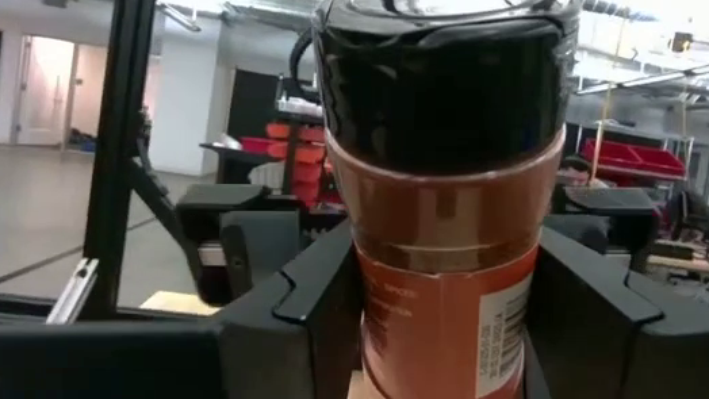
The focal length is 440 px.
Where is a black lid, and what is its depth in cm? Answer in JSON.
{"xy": [444, 49], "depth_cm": 5.9}
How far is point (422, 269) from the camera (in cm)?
7.7
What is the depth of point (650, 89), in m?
4.947
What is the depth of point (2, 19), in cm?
456.3
